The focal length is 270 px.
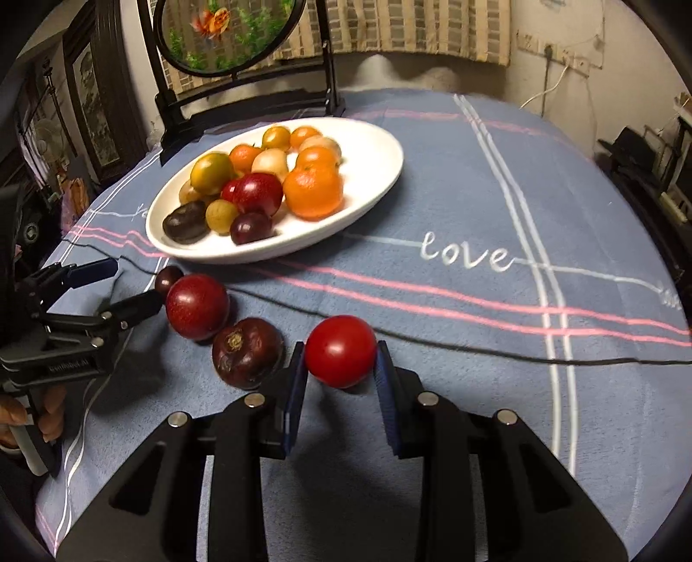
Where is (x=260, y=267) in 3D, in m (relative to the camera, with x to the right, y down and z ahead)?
(-0.060, -0.011, 0.187)

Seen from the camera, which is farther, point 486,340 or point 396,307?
point 396,307

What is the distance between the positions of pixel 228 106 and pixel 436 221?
0.44 metres

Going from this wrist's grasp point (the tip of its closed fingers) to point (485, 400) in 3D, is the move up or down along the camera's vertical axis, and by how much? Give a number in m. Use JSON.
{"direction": "down", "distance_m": 0.023}

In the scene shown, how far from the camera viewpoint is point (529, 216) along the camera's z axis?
179 mm

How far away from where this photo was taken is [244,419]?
65 millimetres

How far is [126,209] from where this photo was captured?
0.989ft

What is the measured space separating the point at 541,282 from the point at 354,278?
0.418 ft

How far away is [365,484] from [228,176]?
244 millimetres

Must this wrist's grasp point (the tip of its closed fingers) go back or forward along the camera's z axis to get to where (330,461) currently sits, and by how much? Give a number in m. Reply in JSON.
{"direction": "back", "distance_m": 0.025}

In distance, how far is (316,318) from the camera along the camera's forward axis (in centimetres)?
15.5

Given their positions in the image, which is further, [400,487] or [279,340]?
[279,340]

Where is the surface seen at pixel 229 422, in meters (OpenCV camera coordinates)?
(-0.032, 0.040, 0.063)

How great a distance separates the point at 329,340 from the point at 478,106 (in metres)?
0.49

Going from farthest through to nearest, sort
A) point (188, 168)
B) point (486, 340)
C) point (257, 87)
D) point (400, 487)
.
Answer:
1. point (257, 87)
2. point (188, 168)
3. point (486, 340)
4. point (400, 487)

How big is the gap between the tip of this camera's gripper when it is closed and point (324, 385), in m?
0.02

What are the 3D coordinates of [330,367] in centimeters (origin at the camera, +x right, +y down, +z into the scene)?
(-0.5, 3.3, 10.0)

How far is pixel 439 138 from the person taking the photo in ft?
0.91

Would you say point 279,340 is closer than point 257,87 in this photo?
Yes

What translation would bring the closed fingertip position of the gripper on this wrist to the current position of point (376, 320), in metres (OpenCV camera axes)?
(0.018, -0.015, 0.020)

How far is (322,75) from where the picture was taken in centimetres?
81.7

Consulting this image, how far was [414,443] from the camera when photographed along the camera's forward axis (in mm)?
62

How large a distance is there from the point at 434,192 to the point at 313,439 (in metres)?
0.21

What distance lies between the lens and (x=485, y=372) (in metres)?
0.12

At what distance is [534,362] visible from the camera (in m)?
0.11

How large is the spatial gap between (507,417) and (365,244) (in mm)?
146

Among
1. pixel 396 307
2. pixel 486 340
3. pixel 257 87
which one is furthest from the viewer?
pixel 257 87
